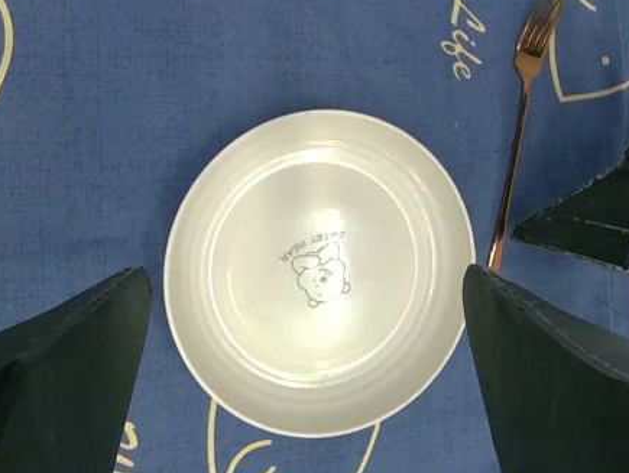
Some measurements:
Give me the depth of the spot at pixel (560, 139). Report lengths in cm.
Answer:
The depth is 41.3 centimeters.
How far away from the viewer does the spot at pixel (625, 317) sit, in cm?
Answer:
I'd say 44.7 centimeters.
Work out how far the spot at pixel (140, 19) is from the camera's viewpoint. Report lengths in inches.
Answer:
I'd estimate 12.5 inches.
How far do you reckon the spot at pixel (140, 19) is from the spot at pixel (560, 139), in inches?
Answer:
About 11.8 inches apart.
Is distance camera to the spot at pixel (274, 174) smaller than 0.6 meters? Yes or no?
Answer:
Yes
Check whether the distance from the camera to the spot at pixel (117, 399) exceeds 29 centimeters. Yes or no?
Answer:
No
